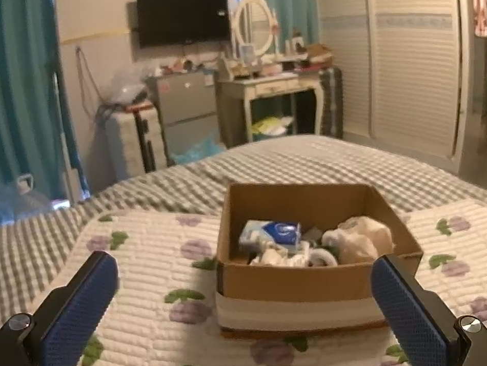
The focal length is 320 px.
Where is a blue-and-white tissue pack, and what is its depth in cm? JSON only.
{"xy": [272, 233], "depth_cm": 39.6}
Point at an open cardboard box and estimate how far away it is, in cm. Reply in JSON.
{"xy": [296, 282], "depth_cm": 28.2}
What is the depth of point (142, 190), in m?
0.625
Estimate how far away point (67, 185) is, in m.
1.917
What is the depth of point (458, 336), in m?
0.059
